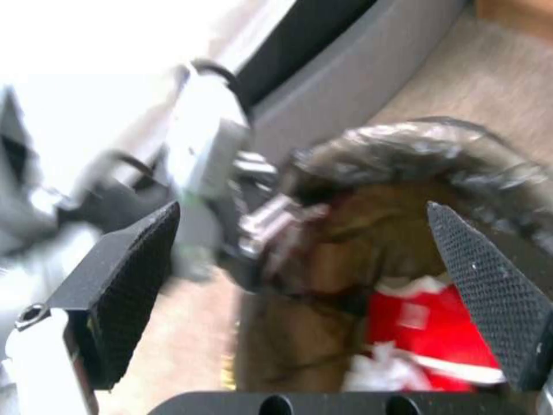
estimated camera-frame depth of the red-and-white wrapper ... 42.9 centimeters
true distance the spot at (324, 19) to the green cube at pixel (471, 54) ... no green cube in this image
